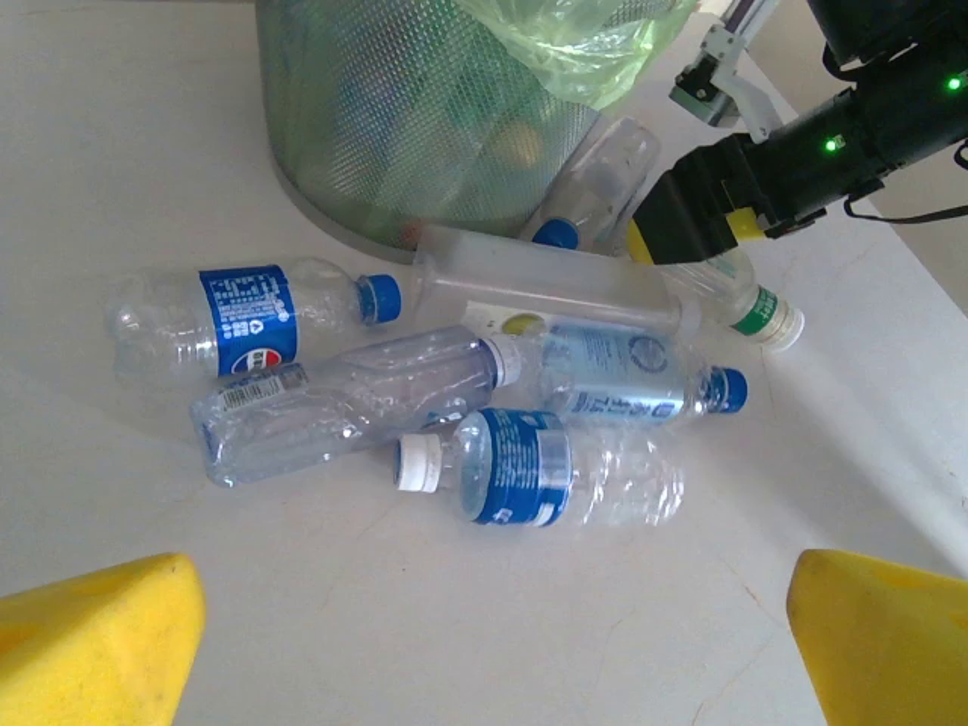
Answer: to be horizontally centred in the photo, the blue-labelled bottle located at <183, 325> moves right.
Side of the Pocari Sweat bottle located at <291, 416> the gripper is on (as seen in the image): right
